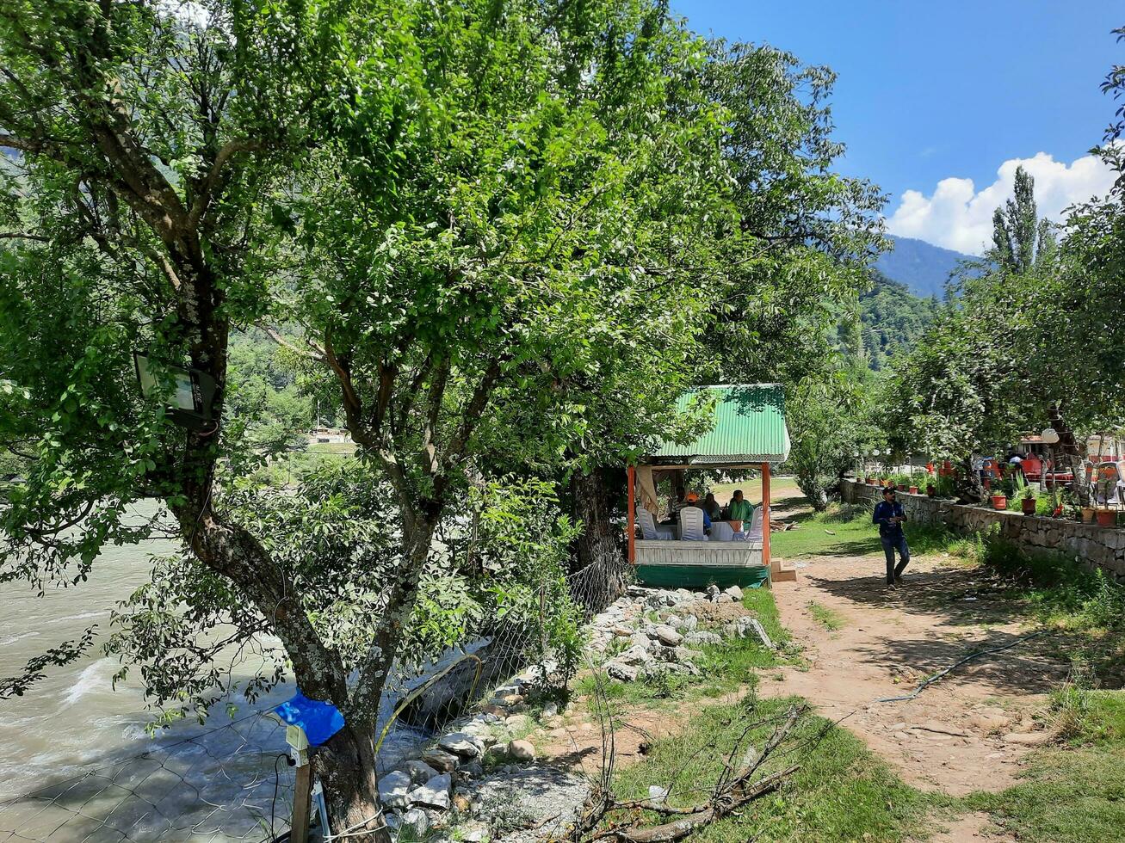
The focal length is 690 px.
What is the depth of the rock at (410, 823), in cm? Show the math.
Opposite edges: (385, 821), (430, 821)
Real size ≈ 34.9 cm
Size in pixels = 430 − 385 = 45 px
Depth = focal length × real size ÷ size in pixels = 690 × 34.9 ÷ 45 = 535.1 cm
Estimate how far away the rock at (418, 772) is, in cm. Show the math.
Opposite edges: (408, 760), (424, 783)
Real size ≈ 26.2 cm
Size in pixels = √((424 − 408)² + (783 − 760)²) = 28 px
Depth = focal length × real size ÷ size in pixels = 690 × 26.2 ÷ 28 = 645.6 cm
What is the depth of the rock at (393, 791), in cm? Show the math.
Opposite edges: (395, 770), (395, 807)
Real size ≈ 33.0 cm
Size in pixels = 807 − 770 = 37 px
Depth = focal length × real size ÷ size in pixels = 690 × 33.0 ÷ 37 = 615.4 cm
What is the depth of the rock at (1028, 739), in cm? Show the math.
Opposite edges: (1001, 739), (1050, 738)
Real size ≈ 40.7 cm
Size in pixels = √((1050 − 1001)² + (739 − 738)²) = 49 px
Depth = focal length × real size ÷ size in pixels = 690 × 40.7 ÷ 49 = 573.1 cm
